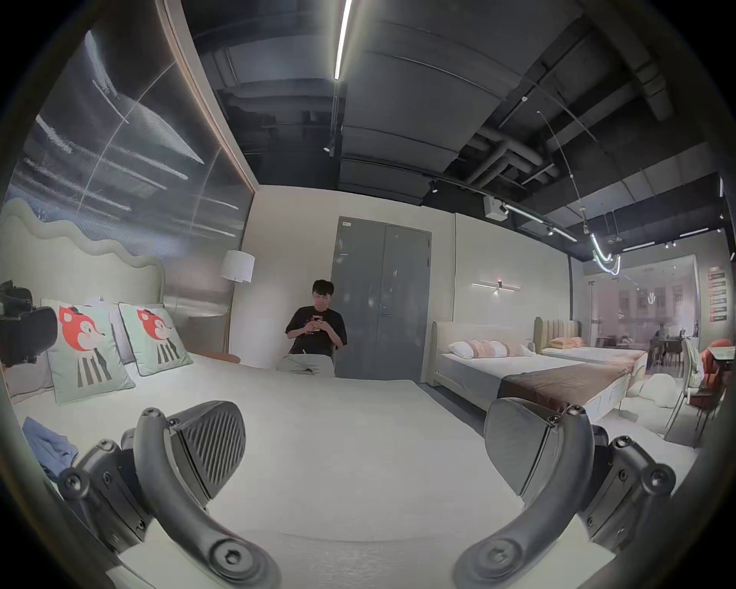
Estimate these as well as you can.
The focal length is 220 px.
Input: in the picture how much farther away the spot at (381, 180) is than the spot at (542, 362)
Output: About 0.68 m.
Input: Distance of the spot at (446, 278) from camera < 7.7 m? Answer yes or no.
Output: Yes.
Input: closer one? the spot at (375, 477) / the spot at (257, 286)
Output: The spot at (375, 477).
